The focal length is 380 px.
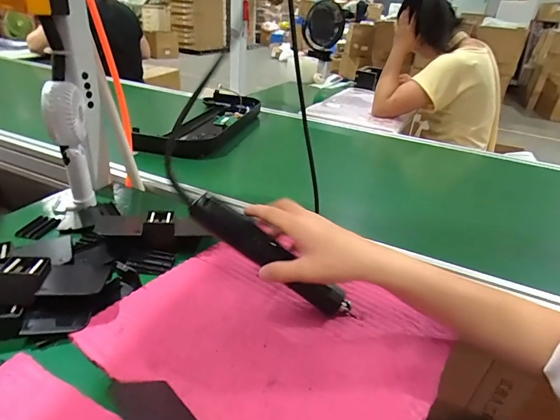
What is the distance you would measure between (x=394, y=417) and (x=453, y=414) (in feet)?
2.407

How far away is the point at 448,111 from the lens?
1.236m

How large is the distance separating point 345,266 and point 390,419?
13.6 cm

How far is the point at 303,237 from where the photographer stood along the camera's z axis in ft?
1.200

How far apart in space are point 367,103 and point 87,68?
1.039 m

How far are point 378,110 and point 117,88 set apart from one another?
867 mm

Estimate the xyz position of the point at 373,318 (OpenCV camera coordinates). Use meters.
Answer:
(0.107, 0.125, 0.433)

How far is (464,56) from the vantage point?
1104 mm

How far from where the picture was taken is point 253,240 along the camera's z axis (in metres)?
0.417

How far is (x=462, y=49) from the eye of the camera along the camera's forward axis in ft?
3.658

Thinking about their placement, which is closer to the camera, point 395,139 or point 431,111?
point 395,139

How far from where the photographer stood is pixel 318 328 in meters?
0.408

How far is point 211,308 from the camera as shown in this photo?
420mm

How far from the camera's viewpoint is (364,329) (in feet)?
1.366

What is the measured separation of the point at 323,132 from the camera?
3.669ft

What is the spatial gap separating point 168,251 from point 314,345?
0.796ft

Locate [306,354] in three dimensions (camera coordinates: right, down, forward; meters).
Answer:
(0.027, 0.145, 0.378)

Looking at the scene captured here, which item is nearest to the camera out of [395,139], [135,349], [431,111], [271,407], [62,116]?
[271,407]

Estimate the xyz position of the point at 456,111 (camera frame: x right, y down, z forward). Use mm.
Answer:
(582, -324, 1242)

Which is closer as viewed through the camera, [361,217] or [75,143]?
[75,143]

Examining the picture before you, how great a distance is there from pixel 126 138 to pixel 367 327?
49.7cm

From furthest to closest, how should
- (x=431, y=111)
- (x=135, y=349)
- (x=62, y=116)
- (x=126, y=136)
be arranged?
(x=431, y=111) > (x=126, y=136) > (x=62, y=116) > (x=135, y=349)

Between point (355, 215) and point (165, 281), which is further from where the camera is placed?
point (355, 215)
